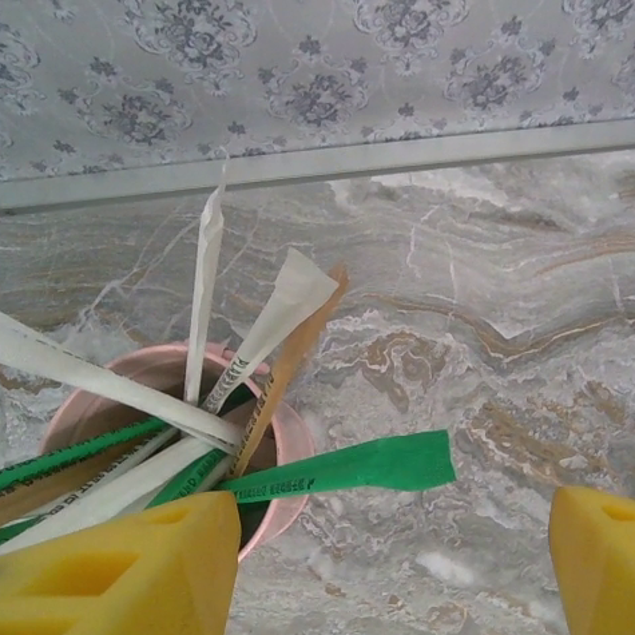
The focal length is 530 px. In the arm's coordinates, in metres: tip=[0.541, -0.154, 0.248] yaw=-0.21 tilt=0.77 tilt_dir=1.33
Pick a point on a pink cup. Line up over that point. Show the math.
Pink cup: pixel (88, 415)
Going straight down, the gripper lands at: (383, 504)
Offset right in the picture ≈ -0.123 m
Offset up in the picture ≈ 0.036 m
Picture right, in the arm's axes = (cos(yaw), sin(yaw)) = (cos(-0.21), sin(-0.21)) = (0.978, -0.208)
Picture up, in the arm's axes = (-sin(yaw), cos(yaw)) = (0.208, 0.978)
Move = offset right × picture right + offset up × picture up = -0.123 × (0.978, -0.208) + 0.036 × (0.208, 0.978) = (-0.113, 0.061) m
Goal = tip + move = (0.541, -0.154) + (-0.113, 0.061) = (0.428, -0.093) m
Length of the move = √((-0.113)² + 0.061²) = 0.128 m
Already lined up (within 0.02 m)? 0.128 ≥ 0.02, so no
